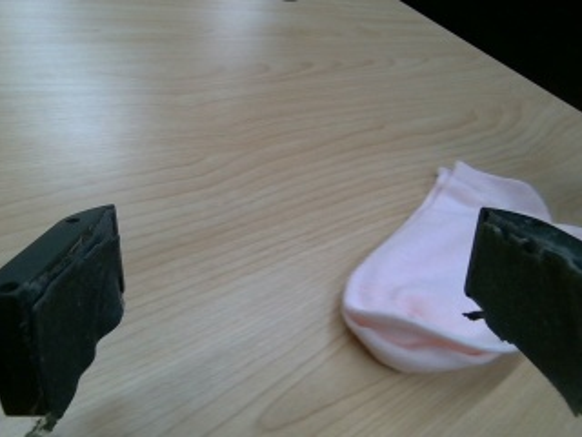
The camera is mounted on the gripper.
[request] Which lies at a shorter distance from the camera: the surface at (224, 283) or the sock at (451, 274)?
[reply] the surface at (224, 283)
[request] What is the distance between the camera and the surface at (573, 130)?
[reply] approx. 44.6 centimeters
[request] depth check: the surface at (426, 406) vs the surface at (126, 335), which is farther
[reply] the surface at (426, 406)
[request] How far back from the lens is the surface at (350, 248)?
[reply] approx. 20.4 centimeters
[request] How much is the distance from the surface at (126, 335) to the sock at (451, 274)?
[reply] approx. 15.4 centimeters
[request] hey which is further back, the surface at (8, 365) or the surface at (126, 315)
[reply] the surface at (126, 315)
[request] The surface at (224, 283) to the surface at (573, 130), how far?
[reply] approx. 44.8 centimeters
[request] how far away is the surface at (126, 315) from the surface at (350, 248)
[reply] approx. 11.3 centimeters
